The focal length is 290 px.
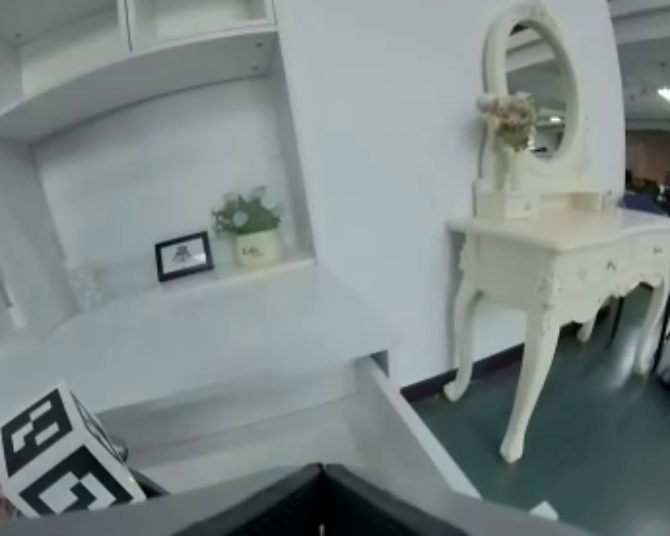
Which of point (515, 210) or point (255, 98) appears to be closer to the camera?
point (255, 98)

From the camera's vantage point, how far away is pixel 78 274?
0.60 m

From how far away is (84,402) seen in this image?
261 millimetres

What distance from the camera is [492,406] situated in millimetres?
1114

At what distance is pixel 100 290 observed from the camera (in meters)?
0.66

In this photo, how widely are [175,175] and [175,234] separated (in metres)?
0.16

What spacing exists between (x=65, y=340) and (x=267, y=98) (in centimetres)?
77.1

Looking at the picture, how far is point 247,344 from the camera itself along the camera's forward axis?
1.176ft

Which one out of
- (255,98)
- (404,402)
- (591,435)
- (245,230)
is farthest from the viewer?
(591,435)

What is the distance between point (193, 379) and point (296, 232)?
1.928ft

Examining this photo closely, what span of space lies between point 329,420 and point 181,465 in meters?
0.22

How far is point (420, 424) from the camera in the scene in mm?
252

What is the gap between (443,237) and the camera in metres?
1.02

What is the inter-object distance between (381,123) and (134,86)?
660mm

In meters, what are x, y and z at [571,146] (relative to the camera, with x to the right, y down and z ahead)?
(0.993, -0.553, 1.036)

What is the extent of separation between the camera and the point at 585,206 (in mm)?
1031

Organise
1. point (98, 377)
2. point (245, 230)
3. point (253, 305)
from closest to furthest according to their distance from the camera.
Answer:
point (98, 377)
point (253, 305)
point (245, 230)

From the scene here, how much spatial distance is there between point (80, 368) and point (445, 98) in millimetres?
1179

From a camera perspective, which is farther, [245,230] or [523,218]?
[523,218]

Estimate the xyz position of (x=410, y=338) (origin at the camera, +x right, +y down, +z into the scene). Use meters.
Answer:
(0.296, 0.269, 1.085)

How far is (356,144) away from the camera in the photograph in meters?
0.85

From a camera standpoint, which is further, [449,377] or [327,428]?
[449,377]

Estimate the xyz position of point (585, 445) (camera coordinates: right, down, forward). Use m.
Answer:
(1.025, 0.663, 0.819)
